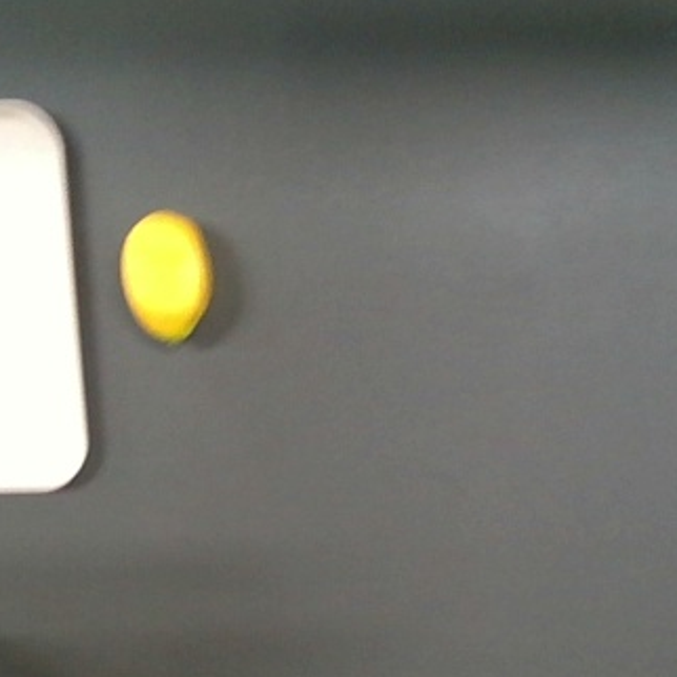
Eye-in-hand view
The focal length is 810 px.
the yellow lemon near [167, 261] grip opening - 6.0 cm
